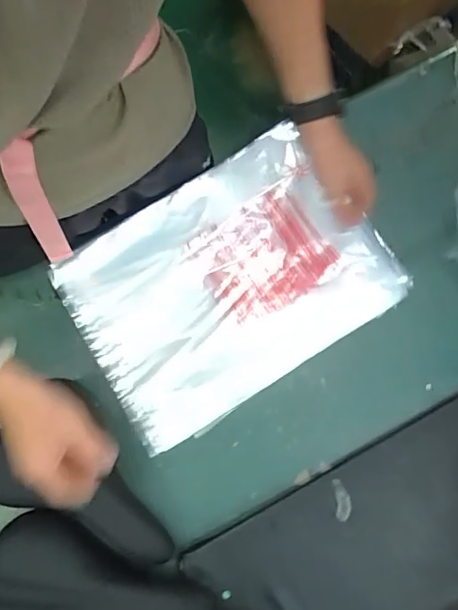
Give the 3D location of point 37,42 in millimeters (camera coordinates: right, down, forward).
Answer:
(-122, -167, 322)

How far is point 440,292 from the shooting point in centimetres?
73.6

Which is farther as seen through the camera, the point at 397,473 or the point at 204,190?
the point at 204,190

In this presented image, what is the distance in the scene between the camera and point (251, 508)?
0.65 m

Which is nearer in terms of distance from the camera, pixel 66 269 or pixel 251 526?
pixel 251 526

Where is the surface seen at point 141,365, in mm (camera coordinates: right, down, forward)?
(-119, 82, 684)

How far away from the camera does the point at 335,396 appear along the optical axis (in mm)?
679

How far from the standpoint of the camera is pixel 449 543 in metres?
0.63

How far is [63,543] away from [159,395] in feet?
0.68

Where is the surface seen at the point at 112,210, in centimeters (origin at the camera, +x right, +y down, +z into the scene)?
(-15.6, -12.6, 67.6)

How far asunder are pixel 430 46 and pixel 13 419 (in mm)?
1064

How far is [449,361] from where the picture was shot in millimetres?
697

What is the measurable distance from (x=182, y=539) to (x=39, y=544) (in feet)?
0.57

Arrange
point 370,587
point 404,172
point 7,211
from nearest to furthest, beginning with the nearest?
point 7,211 → point 370,587 → point 404,172

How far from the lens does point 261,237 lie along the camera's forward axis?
0.72 m

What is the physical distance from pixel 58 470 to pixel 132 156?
0.33 m

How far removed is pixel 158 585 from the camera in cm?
60.0

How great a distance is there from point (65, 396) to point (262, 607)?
0.36m

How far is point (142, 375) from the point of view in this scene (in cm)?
68.1

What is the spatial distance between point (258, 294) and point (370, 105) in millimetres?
360

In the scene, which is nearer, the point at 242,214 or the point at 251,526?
the point at 251,526

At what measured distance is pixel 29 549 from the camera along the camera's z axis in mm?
569

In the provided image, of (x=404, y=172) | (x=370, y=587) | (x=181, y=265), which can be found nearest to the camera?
(x=370, y=587)
